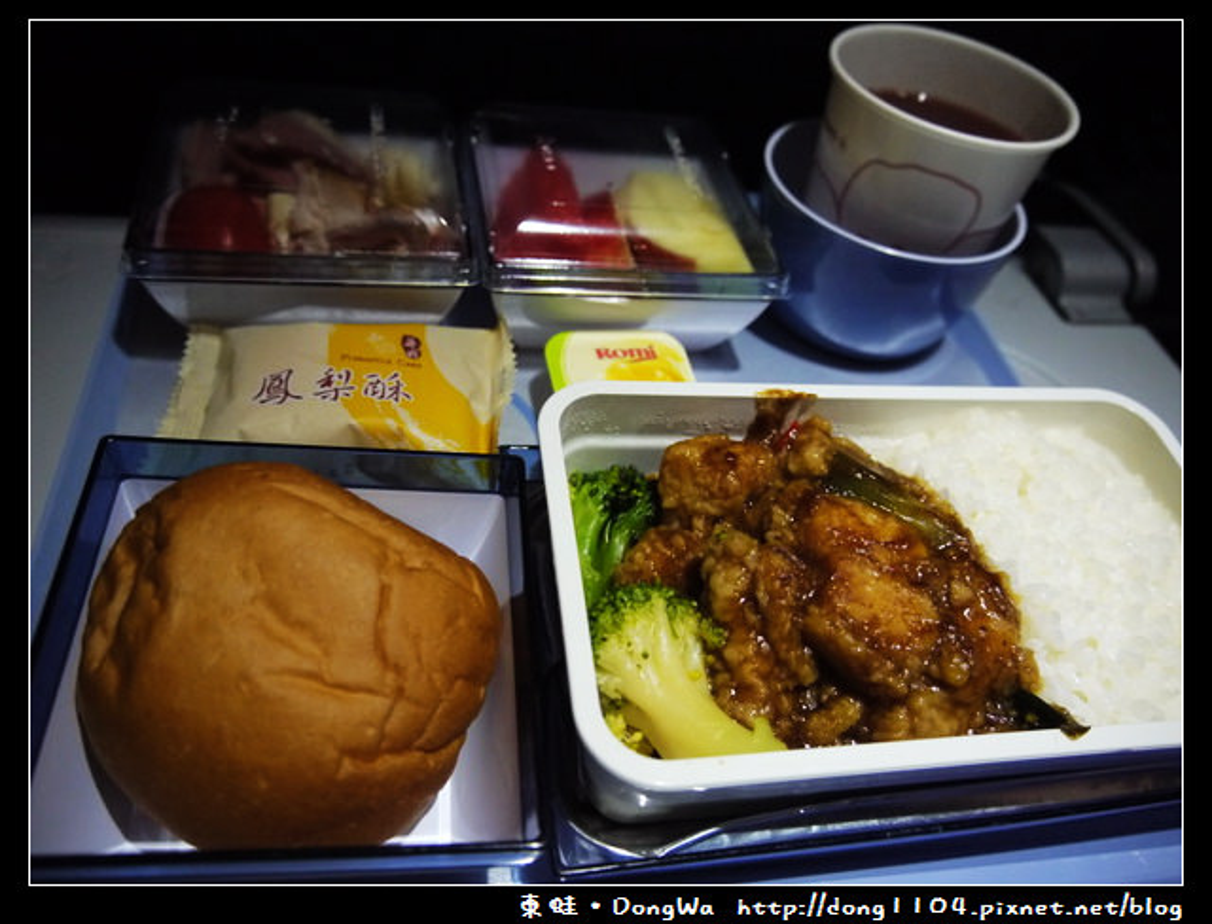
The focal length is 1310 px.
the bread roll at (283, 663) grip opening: 90 millimeters
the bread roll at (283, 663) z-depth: 287 millimeters
